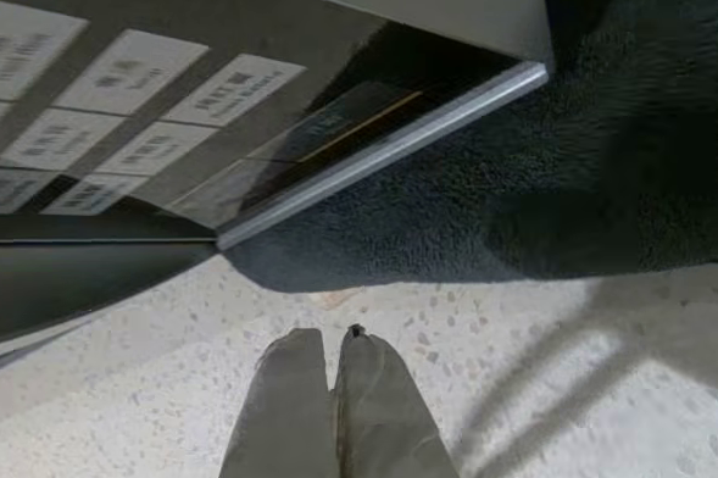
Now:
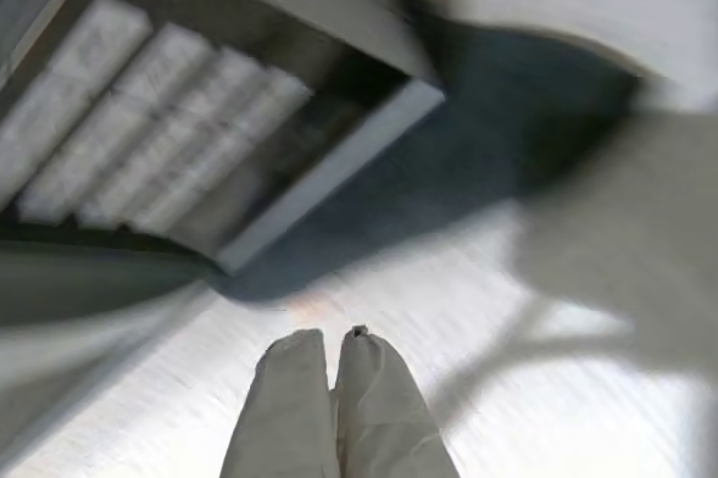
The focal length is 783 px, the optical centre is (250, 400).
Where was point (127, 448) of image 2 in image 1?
[128, 377]
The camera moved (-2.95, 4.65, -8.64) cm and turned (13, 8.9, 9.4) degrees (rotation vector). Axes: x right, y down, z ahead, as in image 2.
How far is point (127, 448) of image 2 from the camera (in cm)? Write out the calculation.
In image 1: (128, 377)
Lens distortion: small
Without the rotation = (128, 377) rotated by (-13, -8.9, -9.4) degrees = (8, 591)
Shift in y = 591 - 448 = 143 px
Pixels from centre = 591 - 400 = 191 px
Depth = (focal length * move down - pixels from centre * move ahead) / shift = (783 * 4.65 - 191 * (-8.64)) / 143 = (3640.95 - (-1650.24)) / 143 = 5291.19 / 143 = 37.0 cm
